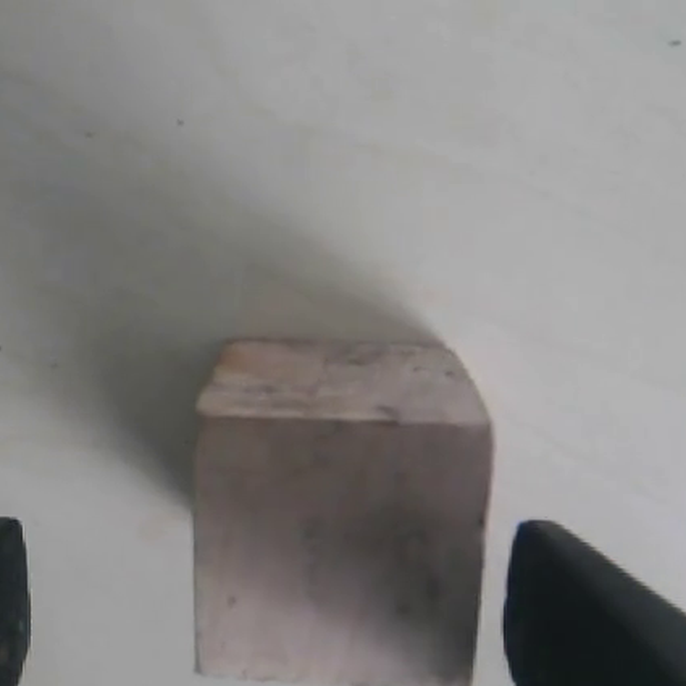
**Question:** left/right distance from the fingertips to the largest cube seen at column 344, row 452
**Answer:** I'd say 11 mm right.

